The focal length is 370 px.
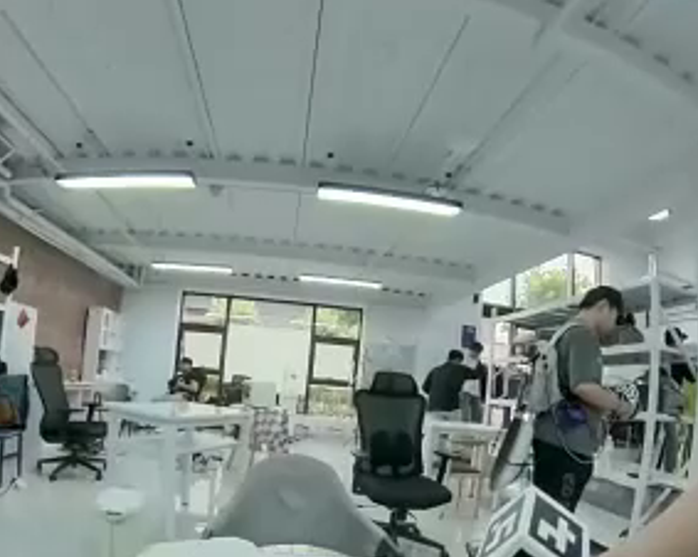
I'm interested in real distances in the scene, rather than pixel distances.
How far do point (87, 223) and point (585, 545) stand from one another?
5769mm

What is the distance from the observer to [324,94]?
2603mm

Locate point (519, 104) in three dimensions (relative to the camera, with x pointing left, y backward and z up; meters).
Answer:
(-1.153, -2.501, 1.216)

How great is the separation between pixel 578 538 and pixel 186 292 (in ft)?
16.77

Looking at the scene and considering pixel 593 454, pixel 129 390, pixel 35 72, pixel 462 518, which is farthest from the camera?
pixel 129 390

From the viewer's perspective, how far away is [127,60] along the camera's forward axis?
2140mm

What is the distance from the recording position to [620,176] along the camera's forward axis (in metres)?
3.01

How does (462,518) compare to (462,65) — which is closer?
(462,65)

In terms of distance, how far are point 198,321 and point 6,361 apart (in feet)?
7.79

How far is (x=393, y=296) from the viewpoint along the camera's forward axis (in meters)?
4.96

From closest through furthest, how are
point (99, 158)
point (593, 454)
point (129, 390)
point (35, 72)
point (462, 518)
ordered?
1. point (593, 454)
2. point (35, 72)
3. point (462, 518)
4. point (99, 158)
5. point (129, 390)

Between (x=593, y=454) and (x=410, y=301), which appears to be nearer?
(x=593, y=454)

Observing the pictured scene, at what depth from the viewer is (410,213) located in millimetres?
4140

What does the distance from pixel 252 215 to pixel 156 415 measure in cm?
311.7

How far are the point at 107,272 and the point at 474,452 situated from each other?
204.53 inches

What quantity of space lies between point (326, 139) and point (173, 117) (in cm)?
121.2

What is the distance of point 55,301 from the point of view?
13.642ft

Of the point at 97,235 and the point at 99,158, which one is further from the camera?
the point at 97,235

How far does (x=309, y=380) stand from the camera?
448.7 centimetres

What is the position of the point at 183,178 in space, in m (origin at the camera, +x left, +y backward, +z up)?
(1.294, -2.889, 0.853)

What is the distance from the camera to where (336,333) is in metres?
4.72

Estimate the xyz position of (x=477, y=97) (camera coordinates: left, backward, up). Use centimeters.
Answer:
(-86.1, -250.3, 123.8)

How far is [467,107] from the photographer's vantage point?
8.550ft
